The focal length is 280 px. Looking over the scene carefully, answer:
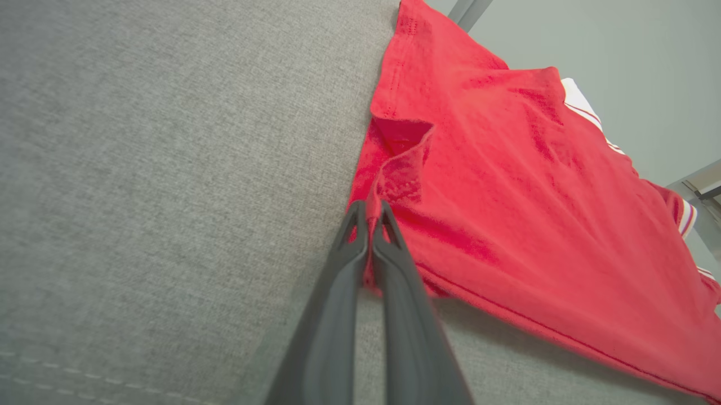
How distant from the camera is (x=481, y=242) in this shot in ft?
0.515

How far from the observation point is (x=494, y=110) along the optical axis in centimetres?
23.7

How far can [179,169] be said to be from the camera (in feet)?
0.364

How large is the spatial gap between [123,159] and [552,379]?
0.239 m

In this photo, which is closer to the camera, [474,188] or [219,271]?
[219,271]

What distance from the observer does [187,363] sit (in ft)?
0.299

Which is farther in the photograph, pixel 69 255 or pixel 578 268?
pixel 578 268

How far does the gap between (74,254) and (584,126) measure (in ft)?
1.373

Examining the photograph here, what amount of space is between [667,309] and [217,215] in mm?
341

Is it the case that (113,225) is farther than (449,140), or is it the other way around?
(449,140)

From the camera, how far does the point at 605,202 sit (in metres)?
0.242

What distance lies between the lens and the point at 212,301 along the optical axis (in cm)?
10.0

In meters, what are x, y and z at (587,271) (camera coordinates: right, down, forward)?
(0.164, 0.059, 0.195)

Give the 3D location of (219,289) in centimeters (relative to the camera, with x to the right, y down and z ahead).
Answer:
(-5.4, 3.7, 10.2)

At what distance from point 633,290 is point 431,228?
0.631ft

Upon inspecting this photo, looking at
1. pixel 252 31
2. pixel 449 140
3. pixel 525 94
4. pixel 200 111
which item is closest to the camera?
pixel 200 111

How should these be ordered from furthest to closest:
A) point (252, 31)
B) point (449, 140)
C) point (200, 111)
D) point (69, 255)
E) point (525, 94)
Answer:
point (525, 94)
point (449, 140)
point (252, 31)
point (200, 111)
point (69, 255)

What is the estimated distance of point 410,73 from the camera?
210 millimetres

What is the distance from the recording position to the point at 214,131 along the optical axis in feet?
0.406

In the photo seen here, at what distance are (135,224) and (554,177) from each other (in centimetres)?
28.1

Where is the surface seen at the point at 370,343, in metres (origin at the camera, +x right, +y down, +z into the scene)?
(0.004, 0.065, 0.116)

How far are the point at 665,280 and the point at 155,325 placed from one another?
15.18 inches

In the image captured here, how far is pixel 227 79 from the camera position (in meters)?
0.139
